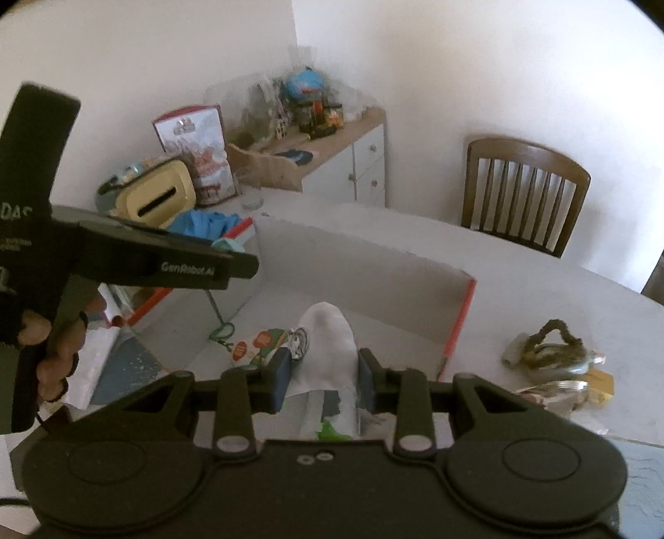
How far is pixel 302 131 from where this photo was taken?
3.010ft

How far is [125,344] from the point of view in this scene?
37.8 cm

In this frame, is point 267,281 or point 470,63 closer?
point 267,281

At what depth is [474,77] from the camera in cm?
77.1

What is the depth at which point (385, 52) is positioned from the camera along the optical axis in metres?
0.852

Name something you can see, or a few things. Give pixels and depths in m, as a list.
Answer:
- limp sock (327, 348): 0.133 m

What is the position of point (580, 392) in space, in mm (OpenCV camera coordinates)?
(259, 112, 219)

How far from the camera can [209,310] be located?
1.185 feet

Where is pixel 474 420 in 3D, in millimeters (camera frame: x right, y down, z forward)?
(35, 32, 62)

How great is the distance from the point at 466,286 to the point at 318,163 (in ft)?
1.850

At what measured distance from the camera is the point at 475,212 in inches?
40.40

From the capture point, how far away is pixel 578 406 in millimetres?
217

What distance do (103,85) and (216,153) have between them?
0.351 meters

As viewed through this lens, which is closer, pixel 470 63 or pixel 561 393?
pixel 561 393

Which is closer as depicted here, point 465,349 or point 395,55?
point 465,349

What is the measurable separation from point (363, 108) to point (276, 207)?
642mm

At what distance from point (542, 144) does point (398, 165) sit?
1.885ft

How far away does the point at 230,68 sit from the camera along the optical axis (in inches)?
29.67
